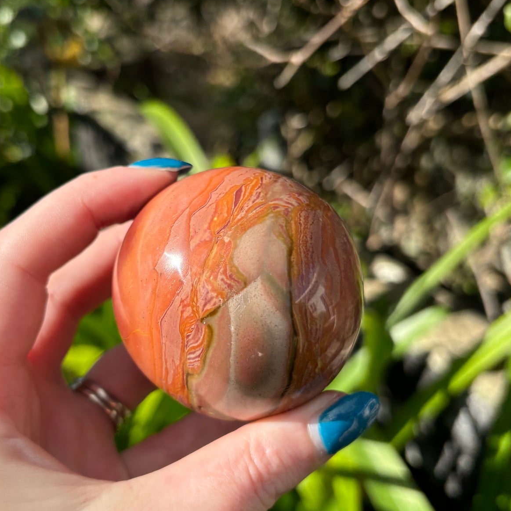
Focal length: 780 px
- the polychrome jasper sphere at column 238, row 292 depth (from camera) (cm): 17.1
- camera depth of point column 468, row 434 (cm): 27.6
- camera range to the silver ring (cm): 23.8
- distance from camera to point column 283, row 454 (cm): 17.1
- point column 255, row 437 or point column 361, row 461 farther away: point column 361, row 461
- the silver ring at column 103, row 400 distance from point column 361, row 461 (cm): 7.9
